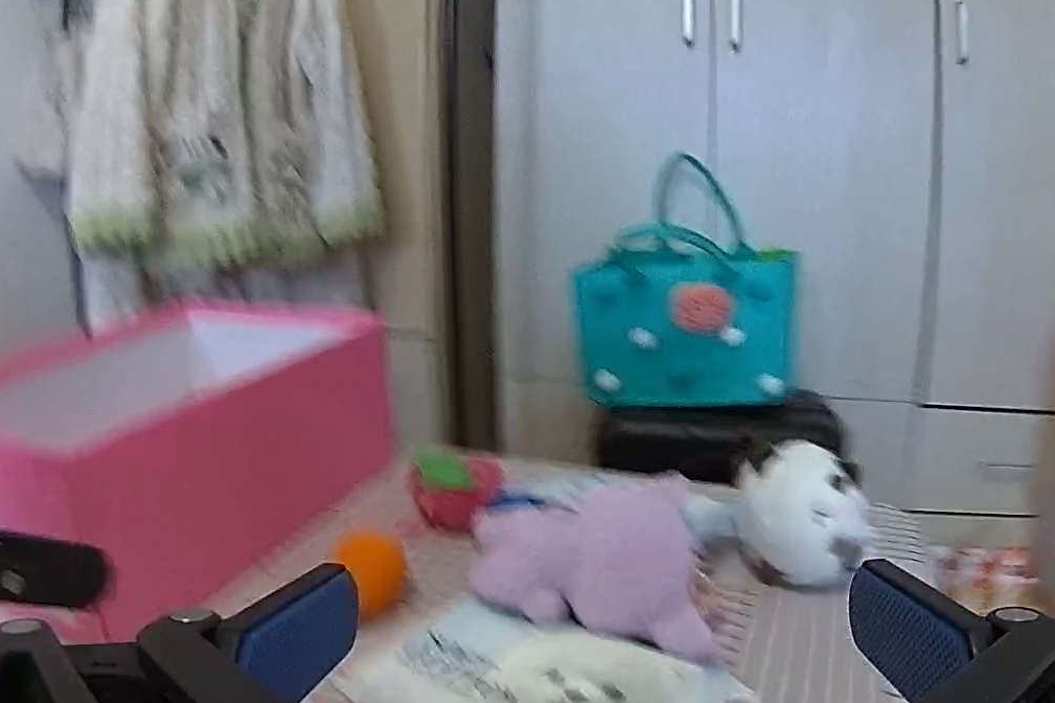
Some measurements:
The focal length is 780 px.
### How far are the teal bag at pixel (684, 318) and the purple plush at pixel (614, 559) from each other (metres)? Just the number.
0.682

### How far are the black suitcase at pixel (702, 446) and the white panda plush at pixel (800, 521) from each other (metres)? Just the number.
0.637

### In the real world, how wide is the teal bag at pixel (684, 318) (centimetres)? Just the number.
28.9

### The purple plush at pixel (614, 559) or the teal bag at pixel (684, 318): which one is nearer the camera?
purple plush

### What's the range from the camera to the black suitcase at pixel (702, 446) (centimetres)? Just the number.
100.1

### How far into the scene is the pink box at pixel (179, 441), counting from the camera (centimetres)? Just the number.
33.1

